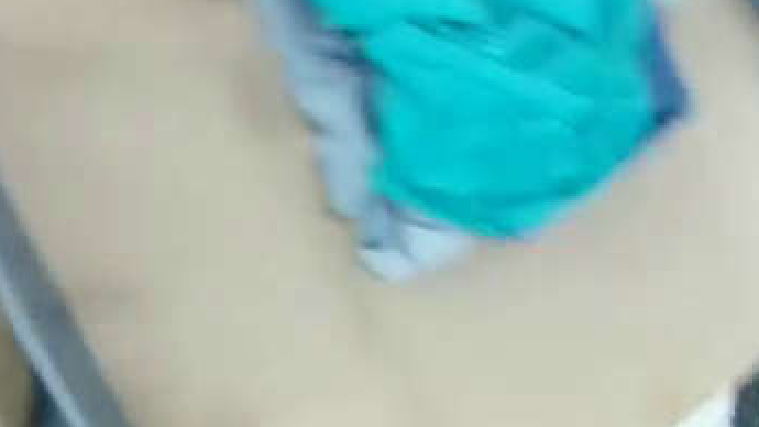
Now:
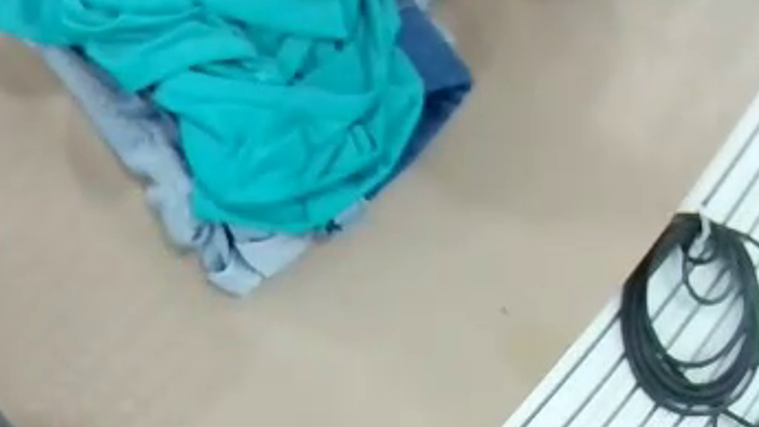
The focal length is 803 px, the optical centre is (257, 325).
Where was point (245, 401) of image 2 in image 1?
[364, 395]
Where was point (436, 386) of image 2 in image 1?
[564, 424]
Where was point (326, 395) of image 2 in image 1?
[451, 407]
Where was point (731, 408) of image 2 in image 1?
out of view
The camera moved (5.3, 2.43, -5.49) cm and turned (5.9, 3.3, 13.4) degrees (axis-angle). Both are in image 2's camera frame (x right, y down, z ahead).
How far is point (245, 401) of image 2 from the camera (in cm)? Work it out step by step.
Match in image 1: (364, 395)
Lens distortion: small
With the camera's turn undone = (364, 395) rotated by (-5.9, -3.3, -13.4) degrees = (342, 456)
Parallax in x = 342 - 245 = 97 px
Pixels from centre = 342 - 257 = 85 px
Depth = (focal length · move right - pixels from centre · move ahead) / parallax = (803 · 5.3 - 85 · (-5.49)) / 97 = (4255.9 - (-466.65)) / 97 = 4722.55 / 97 = 48.7 cm
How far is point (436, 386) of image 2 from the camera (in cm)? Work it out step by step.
Match in image 1: (564, 424)
Lens distortion: too large to triangulate
Depth by eye ≈ 49.7 cm
